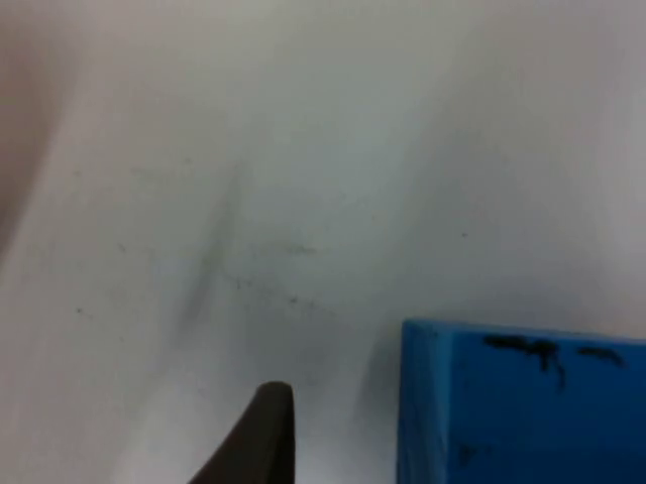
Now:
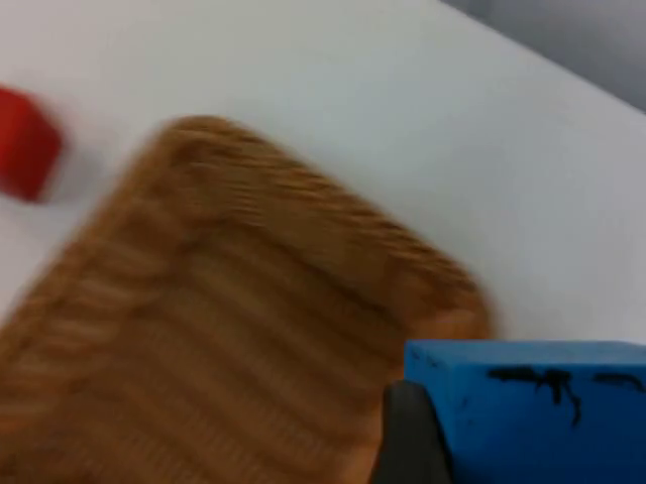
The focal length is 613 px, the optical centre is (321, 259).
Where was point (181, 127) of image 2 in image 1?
out of view
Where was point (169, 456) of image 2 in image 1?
out of view
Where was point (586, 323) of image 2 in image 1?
[265, 80]
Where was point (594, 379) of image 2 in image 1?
on the gripper
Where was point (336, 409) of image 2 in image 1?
out of view
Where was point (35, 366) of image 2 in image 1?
out of view
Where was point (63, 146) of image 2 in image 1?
out of view
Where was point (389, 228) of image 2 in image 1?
out of view
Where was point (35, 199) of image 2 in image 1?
out of view
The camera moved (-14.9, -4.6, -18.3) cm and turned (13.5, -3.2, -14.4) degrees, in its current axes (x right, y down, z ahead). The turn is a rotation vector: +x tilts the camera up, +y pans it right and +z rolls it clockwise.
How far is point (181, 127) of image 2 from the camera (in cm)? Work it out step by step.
In image 1: out of view, so can't triangulate
Depth ≈ 31.0 cm
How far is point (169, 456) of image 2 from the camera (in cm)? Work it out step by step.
In image 1: out of view, so can't triangulate
Depth ≈ 31.5 cm
